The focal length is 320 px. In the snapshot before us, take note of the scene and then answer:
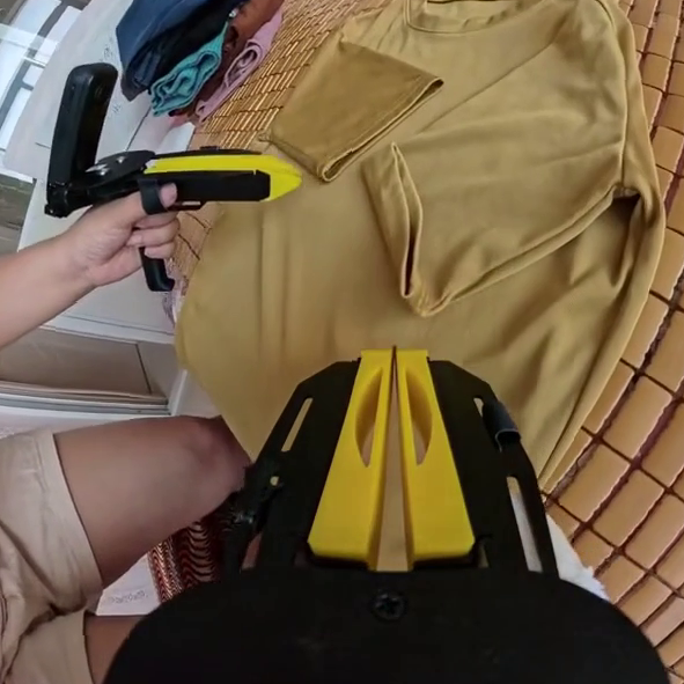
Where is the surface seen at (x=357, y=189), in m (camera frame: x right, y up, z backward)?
(0.009, 0.112, -0.225)

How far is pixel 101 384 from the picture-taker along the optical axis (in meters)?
1.46

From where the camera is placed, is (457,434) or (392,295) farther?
(392,295)

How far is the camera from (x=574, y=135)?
0.13 meters

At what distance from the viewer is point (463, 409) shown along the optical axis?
0.08 metres

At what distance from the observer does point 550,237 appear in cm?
13.4

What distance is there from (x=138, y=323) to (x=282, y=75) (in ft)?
4.19

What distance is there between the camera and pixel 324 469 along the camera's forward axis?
2.91 inches

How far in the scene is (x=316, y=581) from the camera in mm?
47

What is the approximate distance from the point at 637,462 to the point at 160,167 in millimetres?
327

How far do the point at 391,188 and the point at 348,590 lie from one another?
211mm

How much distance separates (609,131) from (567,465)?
0.18m

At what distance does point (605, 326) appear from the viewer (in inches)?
4.53

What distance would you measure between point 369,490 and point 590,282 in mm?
138

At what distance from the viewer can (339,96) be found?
0.27 meters

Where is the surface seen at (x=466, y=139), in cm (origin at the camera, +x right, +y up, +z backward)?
(7.6, 13.2, -17.6)

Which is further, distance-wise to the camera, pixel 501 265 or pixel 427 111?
pixel 427 111

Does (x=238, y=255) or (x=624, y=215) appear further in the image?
(x=238, y=255)

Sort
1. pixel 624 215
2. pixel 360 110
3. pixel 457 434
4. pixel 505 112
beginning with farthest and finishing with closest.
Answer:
pixel 360 110, pixel 505 112, pixel 624 215, pixel 457 434

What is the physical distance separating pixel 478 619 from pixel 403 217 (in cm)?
19.3

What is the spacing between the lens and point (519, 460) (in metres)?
0.07

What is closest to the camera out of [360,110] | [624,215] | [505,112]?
[624,215]

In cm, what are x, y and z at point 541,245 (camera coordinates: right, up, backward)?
(9.7, 4.9, -13.7)
